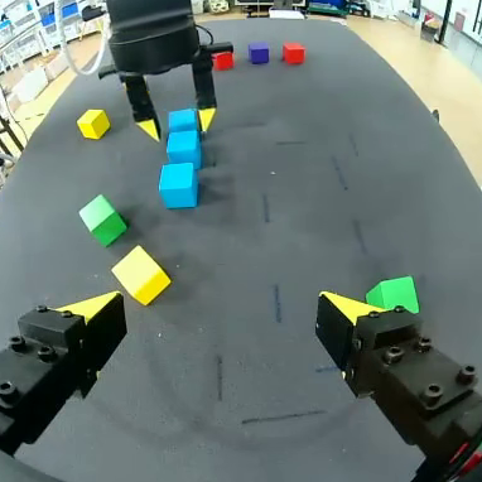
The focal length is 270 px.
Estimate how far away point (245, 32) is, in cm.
52.7
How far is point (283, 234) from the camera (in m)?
0.23
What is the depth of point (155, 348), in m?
0.18
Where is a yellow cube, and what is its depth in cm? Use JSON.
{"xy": [139, 274], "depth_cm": 18.3}
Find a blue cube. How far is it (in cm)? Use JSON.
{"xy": [178, 187], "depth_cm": 22.9}
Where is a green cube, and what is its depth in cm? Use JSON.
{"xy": [102, 221], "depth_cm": 21.3}
